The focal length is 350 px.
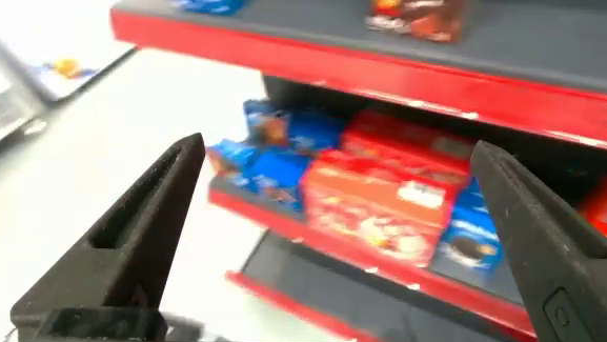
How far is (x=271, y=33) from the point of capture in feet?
1.241

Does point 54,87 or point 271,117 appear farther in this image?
point 54,87

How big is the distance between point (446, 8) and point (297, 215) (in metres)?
0.513

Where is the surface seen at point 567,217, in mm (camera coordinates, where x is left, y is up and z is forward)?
(-68, -12, 86)

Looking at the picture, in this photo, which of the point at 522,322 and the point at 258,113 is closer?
the point at 522,322

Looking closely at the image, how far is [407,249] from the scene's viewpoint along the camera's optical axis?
0.593 metres

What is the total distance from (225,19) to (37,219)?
1.630 meters

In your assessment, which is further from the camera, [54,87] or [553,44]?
[54,87]

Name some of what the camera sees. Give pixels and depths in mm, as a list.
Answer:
- glossy red carton (384, 202): 542 mm

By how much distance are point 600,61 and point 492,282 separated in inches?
16.97

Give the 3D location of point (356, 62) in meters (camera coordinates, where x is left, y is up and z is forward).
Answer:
(-0.053, 0.109, 0.342)

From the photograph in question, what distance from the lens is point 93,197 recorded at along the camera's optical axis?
5.153 feet

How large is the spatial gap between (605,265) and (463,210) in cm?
49.9

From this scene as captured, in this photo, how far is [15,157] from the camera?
1.800m

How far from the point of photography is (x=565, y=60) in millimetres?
290

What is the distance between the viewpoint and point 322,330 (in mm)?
1051

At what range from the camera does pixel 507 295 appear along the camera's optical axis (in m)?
0.578

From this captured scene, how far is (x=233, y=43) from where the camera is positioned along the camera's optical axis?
1.324 feet
